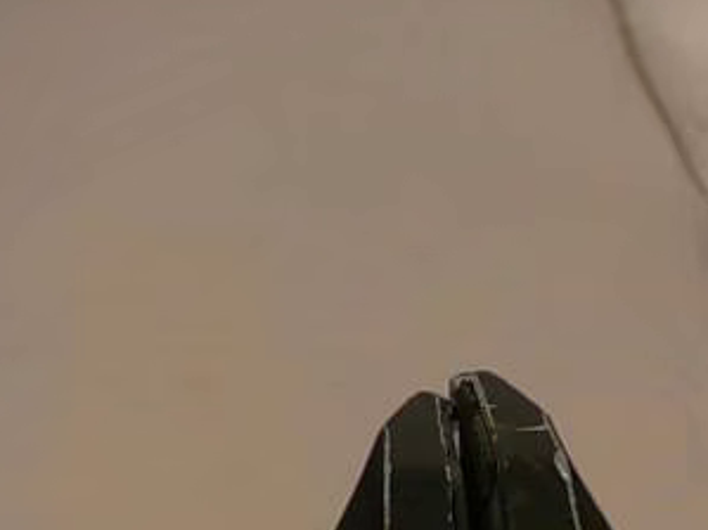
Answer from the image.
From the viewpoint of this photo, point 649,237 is 625 mm away.
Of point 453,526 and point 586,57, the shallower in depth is point 453,526.
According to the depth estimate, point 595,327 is 566 mm from the camera.
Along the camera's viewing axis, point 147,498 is 481 mm out.
